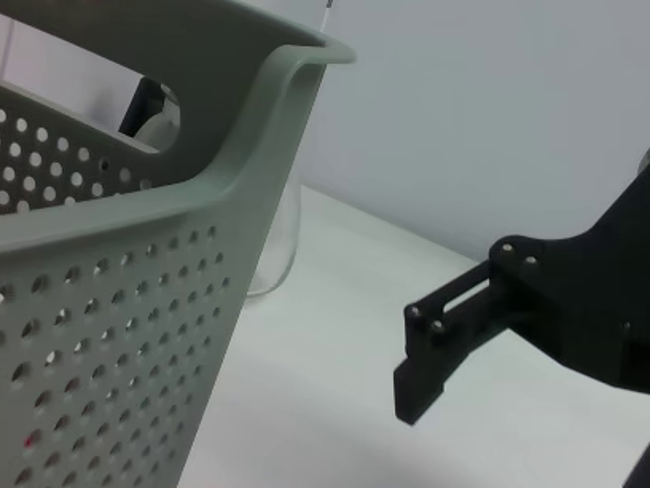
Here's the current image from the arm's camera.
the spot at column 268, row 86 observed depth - 9.6 inches
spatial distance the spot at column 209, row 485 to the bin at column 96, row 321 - 7.4 inches
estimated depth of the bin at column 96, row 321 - 8.8 inches
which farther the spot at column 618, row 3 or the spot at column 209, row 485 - The spot at column 618, row 3
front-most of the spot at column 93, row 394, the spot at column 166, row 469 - The spot at column 93, row 394
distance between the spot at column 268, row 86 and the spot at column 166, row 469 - 5.2 inches
